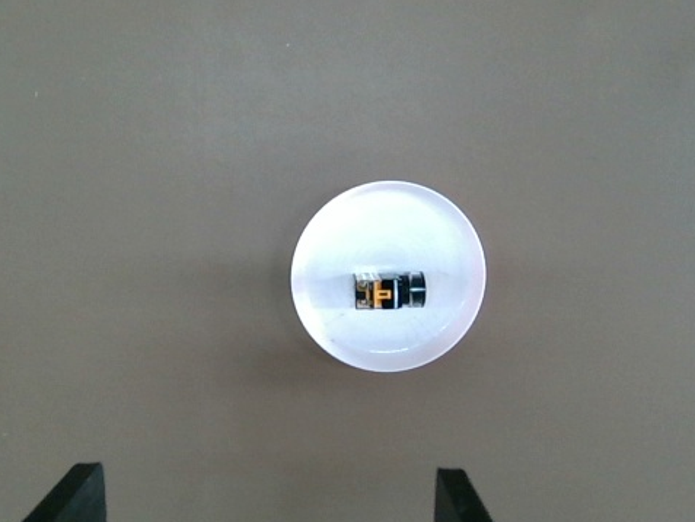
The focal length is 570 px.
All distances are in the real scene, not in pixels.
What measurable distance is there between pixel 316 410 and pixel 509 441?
203mm

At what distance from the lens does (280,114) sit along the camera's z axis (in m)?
0.531

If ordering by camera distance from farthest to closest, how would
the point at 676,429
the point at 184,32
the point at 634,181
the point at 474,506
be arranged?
the point at 676,429 > the point at 634,181 > the point at 184,32 > the point at 474,506

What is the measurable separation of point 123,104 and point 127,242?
0.132 m

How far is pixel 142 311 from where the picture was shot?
21.76 inches

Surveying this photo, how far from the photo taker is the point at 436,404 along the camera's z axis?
582 mm

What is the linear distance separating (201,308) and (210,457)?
16.1 centimetres

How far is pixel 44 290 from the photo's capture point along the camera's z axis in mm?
545

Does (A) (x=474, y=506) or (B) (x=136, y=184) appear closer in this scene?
(A) (x=474, y=506)

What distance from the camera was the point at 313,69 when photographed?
0.527 meters

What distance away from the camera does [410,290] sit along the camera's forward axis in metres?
0.531

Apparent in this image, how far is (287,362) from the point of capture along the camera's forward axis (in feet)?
1.864

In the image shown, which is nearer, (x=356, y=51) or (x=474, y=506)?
(x=474, y=506)

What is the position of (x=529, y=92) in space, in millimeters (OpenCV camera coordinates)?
(169, -157, 540)

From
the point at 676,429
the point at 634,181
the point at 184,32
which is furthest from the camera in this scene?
the point at 676,429

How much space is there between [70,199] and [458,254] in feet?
1.247

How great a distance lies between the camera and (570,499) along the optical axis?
0.605m

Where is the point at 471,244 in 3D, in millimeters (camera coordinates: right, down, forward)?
(117, -16, 545)

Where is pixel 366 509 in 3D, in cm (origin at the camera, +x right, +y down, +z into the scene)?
(2.0, 26.6, 59.7)

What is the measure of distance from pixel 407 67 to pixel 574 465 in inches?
17.35

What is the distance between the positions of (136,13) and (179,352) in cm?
32.5

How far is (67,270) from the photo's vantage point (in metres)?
0.543

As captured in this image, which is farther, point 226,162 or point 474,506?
point 226,162
